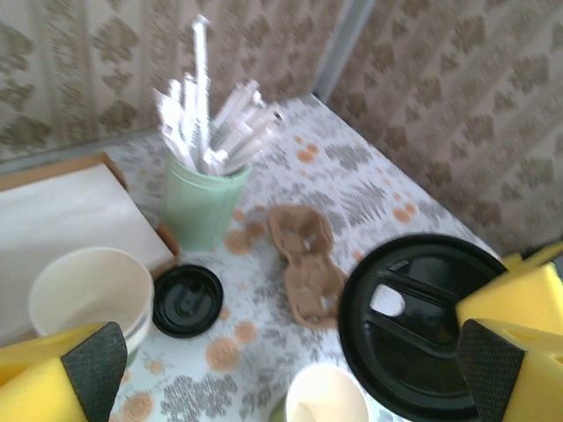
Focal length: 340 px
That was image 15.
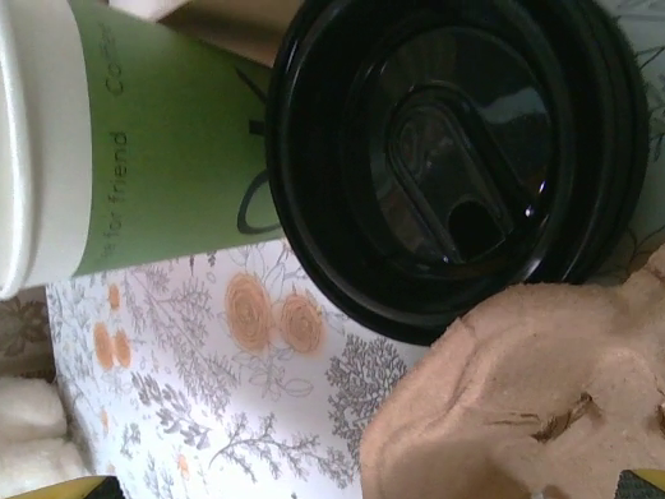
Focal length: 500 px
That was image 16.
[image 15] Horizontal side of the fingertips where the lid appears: left
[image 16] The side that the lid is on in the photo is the right.
